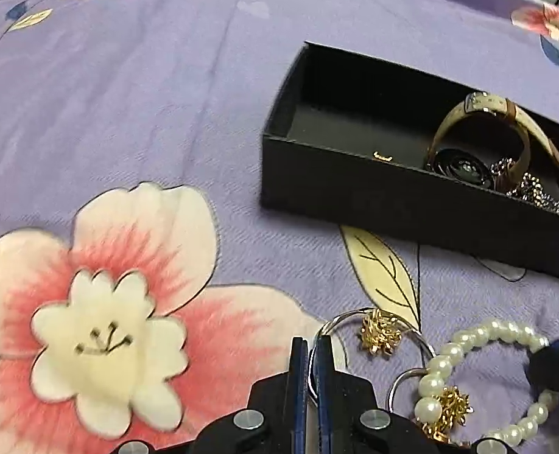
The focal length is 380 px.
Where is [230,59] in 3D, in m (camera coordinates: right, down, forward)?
(-0.037, -0.119, 0.246)

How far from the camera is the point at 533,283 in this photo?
15.9cm

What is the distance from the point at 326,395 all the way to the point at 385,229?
0.099 meters

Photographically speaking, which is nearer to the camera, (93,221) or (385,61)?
(93,221)

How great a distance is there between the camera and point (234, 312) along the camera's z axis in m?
0.138

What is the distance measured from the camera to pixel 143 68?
0.752 feet

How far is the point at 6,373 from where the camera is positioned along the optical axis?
0.345 feet

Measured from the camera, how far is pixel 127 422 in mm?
105

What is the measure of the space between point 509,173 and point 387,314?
11.0 centimetres

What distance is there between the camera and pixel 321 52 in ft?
0.654

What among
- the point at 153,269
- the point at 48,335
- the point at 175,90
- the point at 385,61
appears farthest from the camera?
the point at 175,90

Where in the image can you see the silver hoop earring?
[330, 327]

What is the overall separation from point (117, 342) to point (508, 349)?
16.2 cm

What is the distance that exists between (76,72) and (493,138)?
0.940ft

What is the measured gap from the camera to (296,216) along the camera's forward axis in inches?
6.79

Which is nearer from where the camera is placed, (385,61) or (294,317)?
(294,317)

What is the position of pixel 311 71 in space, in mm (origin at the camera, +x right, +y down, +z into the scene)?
(18, -93, 210)

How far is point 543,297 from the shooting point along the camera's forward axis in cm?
15.4
